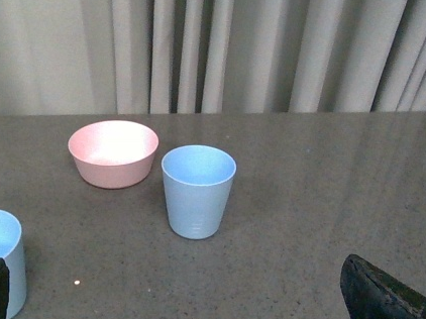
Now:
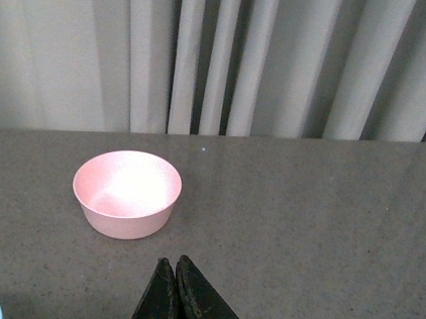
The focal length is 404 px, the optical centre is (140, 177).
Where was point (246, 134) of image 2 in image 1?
[218, 111]
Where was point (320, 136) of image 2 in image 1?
[285, 111]
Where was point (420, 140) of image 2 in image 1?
[369, 110]
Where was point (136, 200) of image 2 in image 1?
[123, 162]
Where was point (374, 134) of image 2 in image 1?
[330, 107]
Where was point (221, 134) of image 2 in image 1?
[197, 112]
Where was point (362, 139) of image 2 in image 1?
[319, 111]
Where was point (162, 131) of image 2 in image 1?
[145, 112]
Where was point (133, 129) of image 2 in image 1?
[120, 111]
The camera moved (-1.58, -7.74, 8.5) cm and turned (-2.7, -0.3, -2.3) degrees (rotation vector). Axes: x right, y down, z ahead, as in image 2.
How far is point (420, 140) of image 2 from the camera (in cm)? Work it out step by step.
Match in image 1: (369, 110)
Lens distortion: small
With the camera's turn undone = (369, 110) rotated by (2.7, 0.3, 2.3) degrees = (377, 99)
Shift in x = 377 − 420 = -43 px
Pixels from centre = 377 − 140 = 237 px
Depth = (focal length × move right − pixels from centre × move ahead) ÷ shift = (404 × (-1.58) − 237 × 8.5) ÷ (-43) = (-638.32 − 2014.5) ÷ (-43) = -2652.82 ÷ (-43) = 61.7 cm
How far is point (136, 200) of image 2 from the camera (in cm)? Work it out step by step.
Match in image 1: (123, 162)
Lens distortion: small
With the camera's turn undone = (123, 162) rotated by (2.7, 0.3, 2.3) degrees = (126, 142)
Shift in y = 142 − 200 = -58 px
Pixels from centre = 142 − 177 = -35 px
Depth = (focal length × move down − pixels from centre × move ahead) ÷ shift = (404 × (-7.74) − (-35) × 8.5) ÷ (-58) = (-3126.96 − (-297.5)) ÷ (-58) = -2829.46 ÷ (-58) = 48.8 cm
